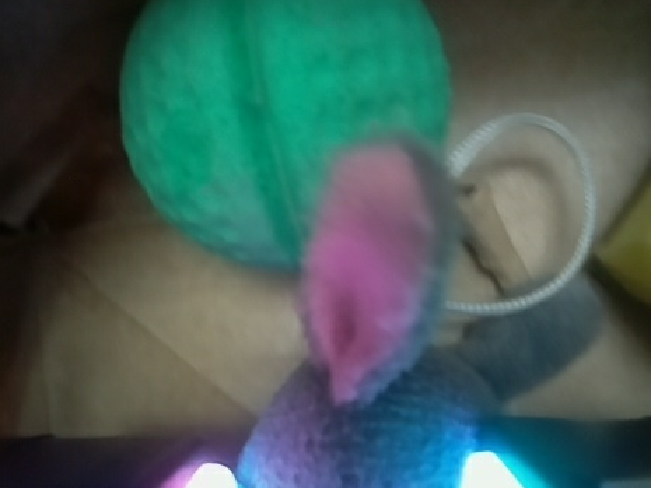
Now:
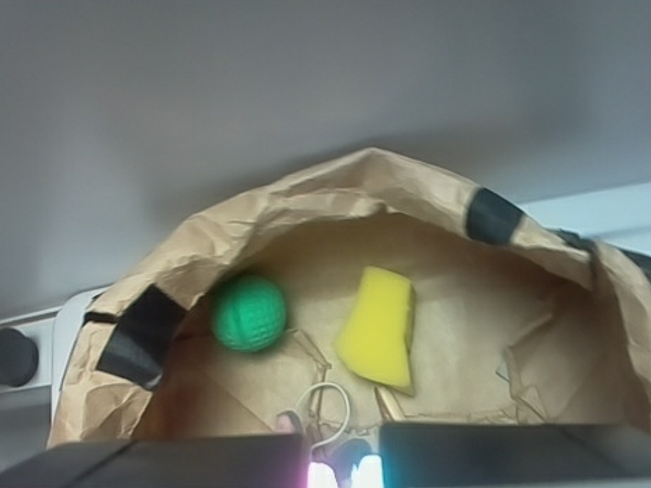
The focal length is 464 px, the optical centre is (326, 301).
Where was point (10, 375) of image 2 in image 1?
out of view
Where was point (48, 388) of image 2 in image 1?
out of view
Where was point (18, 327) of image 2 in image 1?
out of view
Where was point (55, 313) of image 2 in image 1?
out of view
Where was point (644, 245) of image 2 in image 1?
out of view
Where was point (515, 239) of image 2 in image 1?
out of view
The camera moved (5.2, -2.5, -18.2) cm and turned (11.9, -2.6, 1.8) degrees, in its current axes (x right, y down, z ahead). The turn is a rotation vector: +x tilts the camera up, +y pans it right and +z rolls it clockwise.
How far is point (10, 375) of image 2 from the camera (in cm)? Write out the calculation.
Same point in image 1: out of view, so can't triangulate
Depth ≈ 29.6 cm
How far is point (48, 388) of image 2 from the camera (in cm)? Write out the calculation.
Same point in image 1: out of view, so can't triangulate
Depth ≈ 30.1 cm
